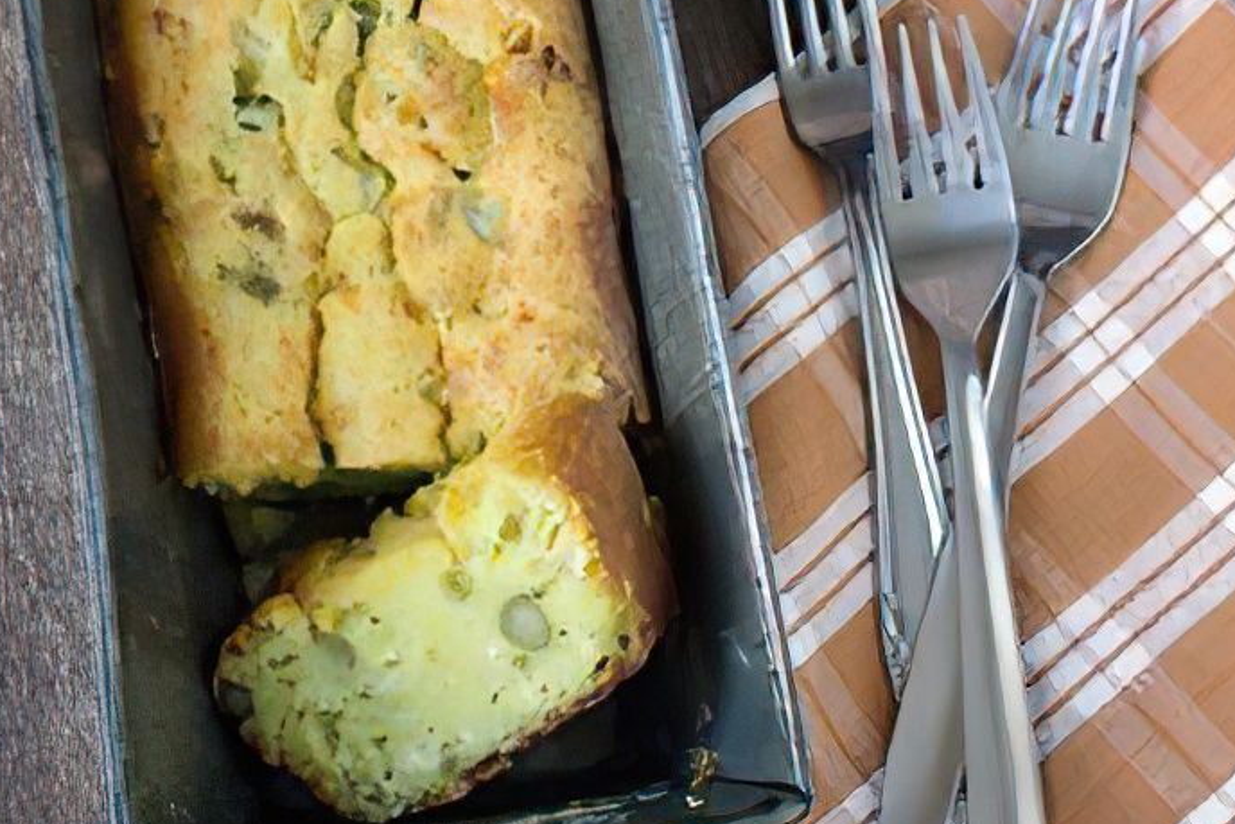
Operator: How long would the slice of cake be if I held it up to a ruler?
Robot: 3.2 inches
Operator: Taking depth into account, what's the distance between the rectangular baking tin at (130,498) and the fork at (955,300)?
Robot: 6.6 inches
